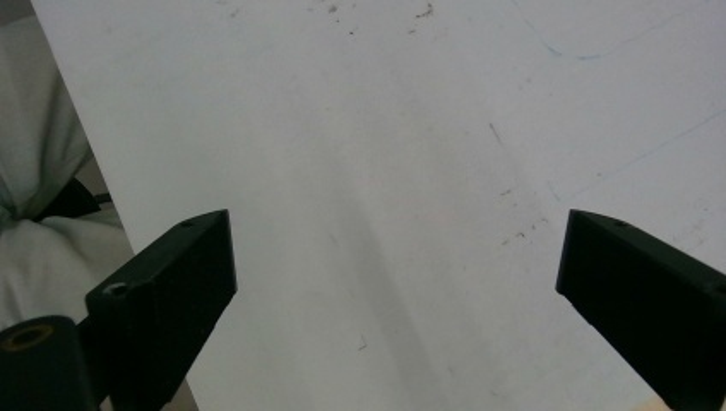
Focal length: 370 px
### Which one is farther, camera-wise: the spot at pixel (470, 122) or the spot at pixel (665, 309)?
The spot at pixel (470, 122)

